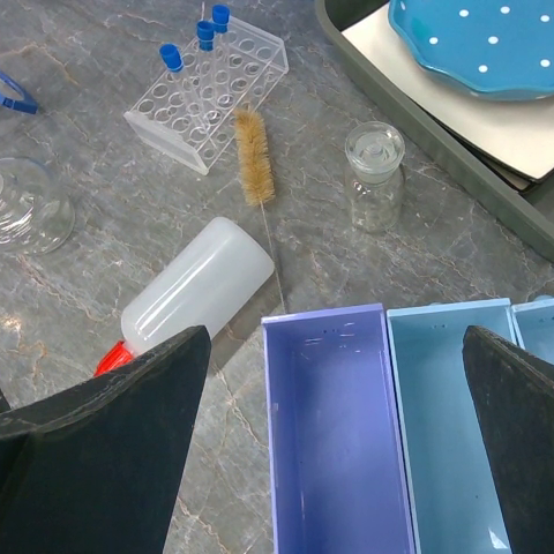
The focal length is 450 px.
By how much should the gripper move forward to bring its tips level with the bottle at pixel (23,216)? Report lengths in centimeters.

17.3 cm from the fingertips.

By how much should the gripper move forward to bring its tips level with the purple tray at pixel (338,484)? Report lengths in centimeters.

1.0 cm from the fingertips.

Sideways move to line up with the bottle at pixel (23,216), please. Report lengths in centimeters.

Close to 23.4 cm to the left.

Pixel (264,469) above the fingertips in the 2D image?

No.

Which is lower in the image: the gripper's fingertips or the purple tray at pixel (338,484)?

The purple tray at pixel (338,484) is lower in the image.

